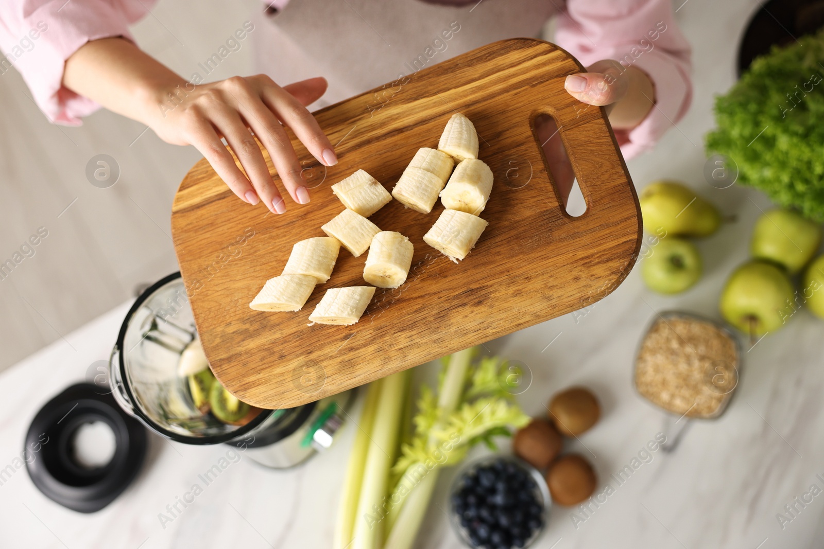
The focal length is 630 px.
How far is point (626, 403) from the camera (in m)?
0.61
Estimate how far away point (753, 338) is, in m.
0.61
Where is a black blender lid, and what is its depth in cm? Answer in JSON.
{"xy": [59, 452], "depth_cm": 60.6}
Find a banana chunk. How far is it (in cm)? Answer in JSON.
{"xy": [343, 305], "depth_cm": 43.1}
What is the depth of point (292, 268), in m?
0.45
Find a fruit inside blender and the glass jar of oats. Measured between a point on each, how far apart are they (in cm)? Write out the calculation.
Fruit inside blender: at (211, 389), depth ≈ 52.2 cm
Glass jar of oats: at (687, 365), depth ≈ 59.2 cm
Offset in the image plane ≈ 42.4 cm
Depth offset = 59.2 - 52.2 = 7.0 cm
Total distance = sqrt(offset in the image plane^2 + depth offset^2) = sqrt(42.4^2 + 7.0^2) = 43.0 cm
